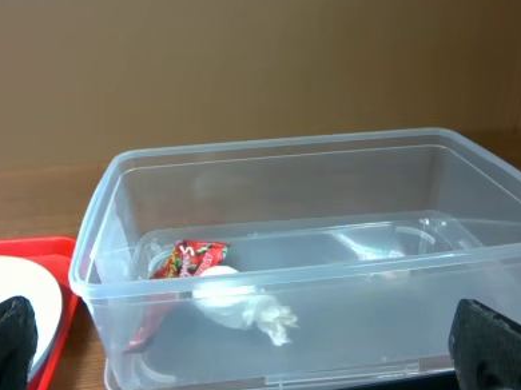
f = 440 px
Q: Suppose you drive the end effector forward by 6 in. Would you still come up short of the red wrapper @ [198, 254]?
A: yes
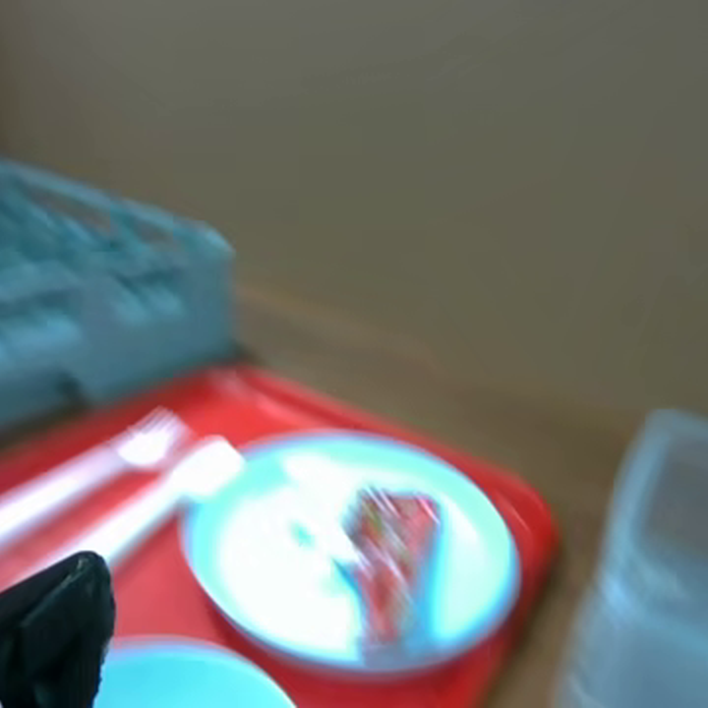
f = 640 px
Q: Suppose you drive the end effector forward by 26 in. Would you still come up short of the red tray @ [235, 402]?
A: no
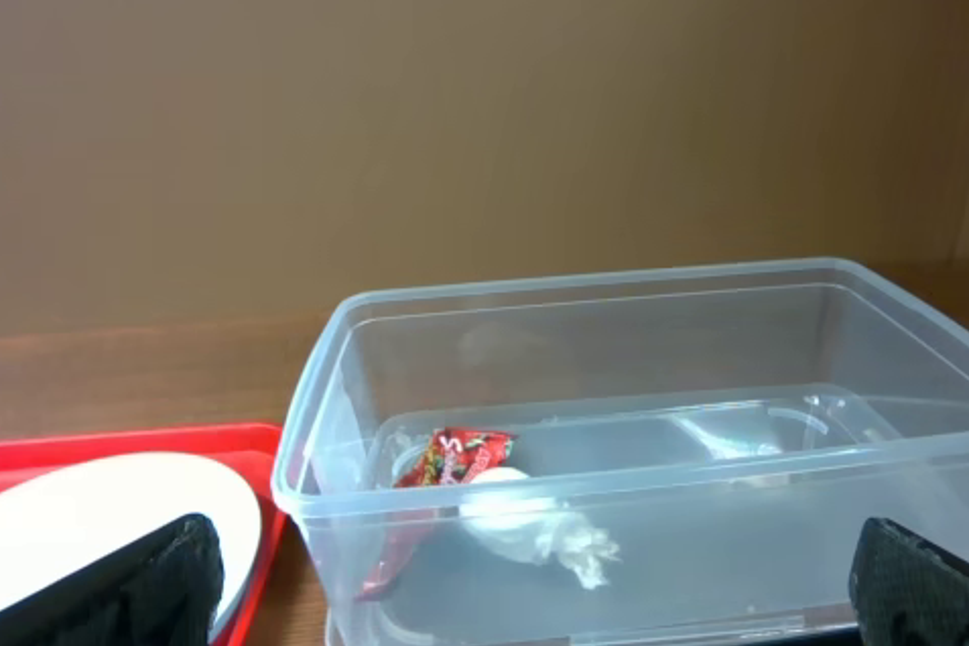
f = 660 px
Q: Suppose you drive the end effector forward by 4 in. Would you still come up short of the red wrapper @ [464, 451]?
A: yes
